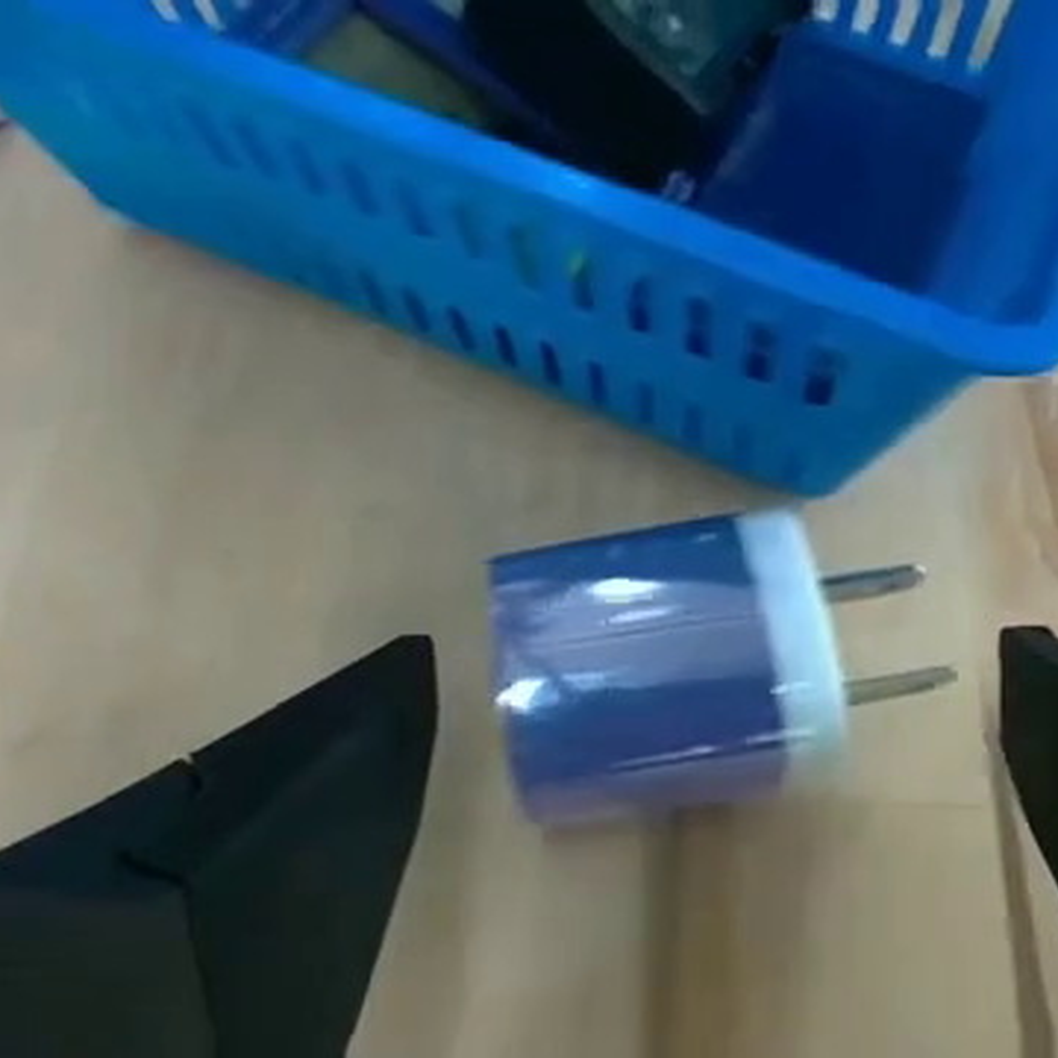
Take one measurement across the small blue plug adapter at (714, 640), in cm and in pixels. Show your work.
Physical size: about 3.0 cm
Edge pixels: (693, 521), (742, 796)
Size in the image = sqrt((742 - 693)^2 + (796 - 521)^2) = 279 px
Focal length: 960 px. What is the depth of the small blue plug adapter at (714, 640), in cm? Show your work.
Distance = focal length * physical size / size in the image = 960 * 3.0 / 279 = 10.3 cm
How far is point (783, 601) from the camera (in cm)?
10.1
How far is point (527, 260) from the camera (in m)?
0.105
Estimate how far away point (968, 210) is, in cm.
14.2
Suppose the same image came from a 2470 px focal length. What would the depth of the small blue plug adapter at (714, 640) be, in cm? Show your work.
Distance = focal length * physical size / size in the image = 2470 * 3.0 / 279 = 26.6 cm
